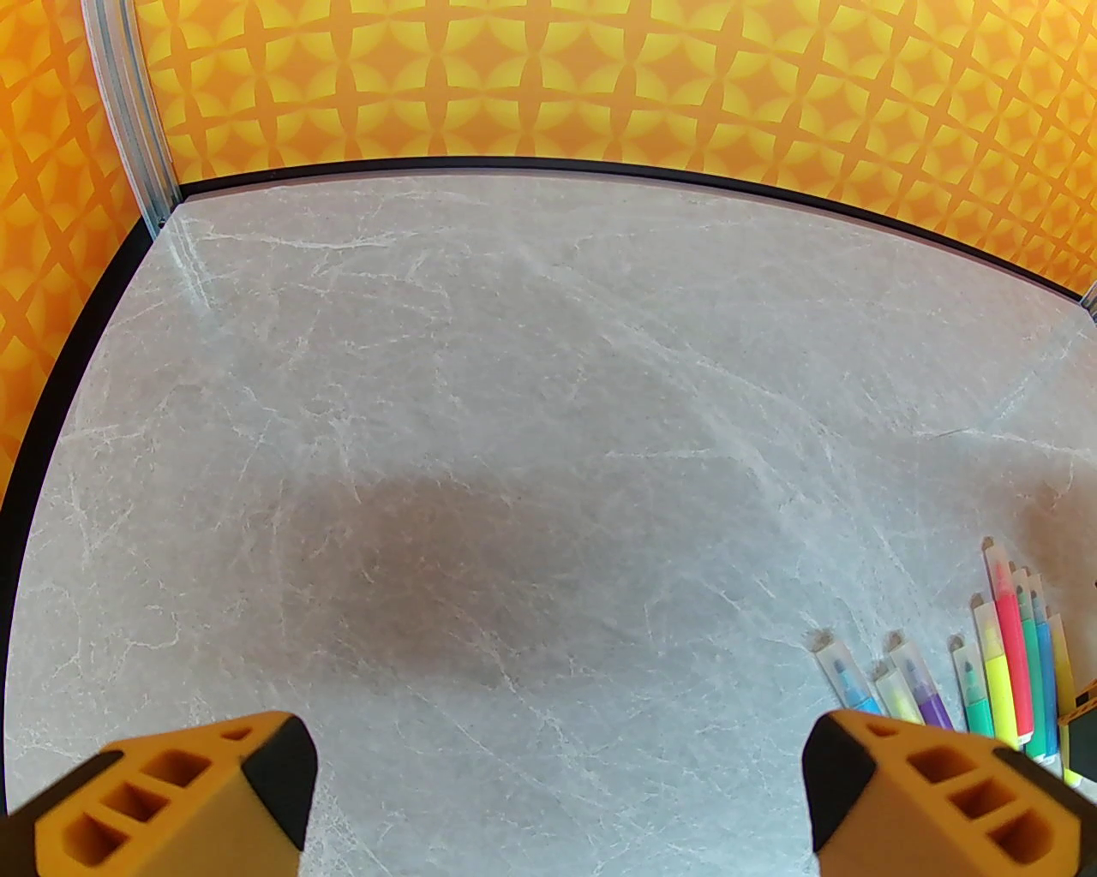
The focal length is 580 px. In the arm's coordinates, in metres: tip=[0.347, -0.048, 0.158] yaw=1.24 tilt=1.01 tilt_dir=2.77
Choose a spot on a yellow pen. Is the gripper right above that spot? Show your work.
Yellow pen: pixel (999, 689)
Going straight down, the gripper lands at: (497, 749)
Error right in the image ≈ 0.285 m
Error up in the image ≈ -0.014 m, ignoring height (the point only appears above the landing spot because of the viewpoint)
Image right, in the arm's axes = (cos(yaw), sin(yaw)) = (cos(1.24), sin(1.24)) = (0.325, 0.946)
Image up, in the arm's axes = (-sin(yaw), cos(yaw)) = (-0.946, 0.325)
Move = error right × image right + error up × image up = 0.285 × (0.325, 0.946) + (-0.014) × (-0.946, 0.325) = (0.106, 0.265) m
New position = tip + move = (0.347, -0.048) + (0.106, 0.265) = (0.453, 0.217) m
Distance to move = √(0.106² + 0.265²) = 0.285 m
Lined up (within 0.02 m)? 0.285 ≥ 0.02, so no
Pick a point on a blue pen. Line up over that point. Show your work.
Blue pen: pixel (836, 662)
Going straight down, the gripper lands at: (497, 749)
Error right in the image ≈ 0.167 m
Error up in the image ≈ 0.028 m
Image right, in the arm's axes = (cos(yaw), sin(yaw)) = (cos(1.24), sin(1.24)) = (0.325, 0.946)
Image up, in the arm's axes = (-sin(yaw), cos(yaw)) = (-0.946, 0.325)
Move = error right × image right + error up × image up = 0.167 × (0.325, 0.946) + 0.028 × (-0.946, 0.325) = (0.028, 0.167) m
New position = tip + move = (0.347, -0.048) + (0.028, 0.167) = (0.375, 0.119) m
Distance to move = √(0.028² + 0.167²) = 0.169 m
Already lined up (within 0.02 m)? 0.169 ≥ 0.02, so no
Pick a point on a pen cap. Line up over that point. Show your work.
Pen cap: pixel (988, 629)
Going straight down, the gripper lands at: (497, 749)
Error right in the image ≈ 0.291 m
Error up in the image ≈ 0.026 m
Image right, in the arm's axes = (cos(yaw), sin(yaw)) = (cos(1.24), sin(1.24)) = (0.325, 0.946)
Image up, in the arm's axes = (-sin(yaw), cos(yaw)) = (-0.946, 0.325)
Move = error right × image right + error up × image up = 0.291 × (0.325, 0.946) + 0.026 × (-0.946, 0.325) = (0.070, 0.284) m
New position = tip + move = (0.347, -0.048) + (0.070, 0.284) = (0.417, 0.236) m
Distance to move = √(0.070² + 0.284²) = 0.292 m
Already lined up (within 0.02 m)? 0.292 ≥ 0.02, so no
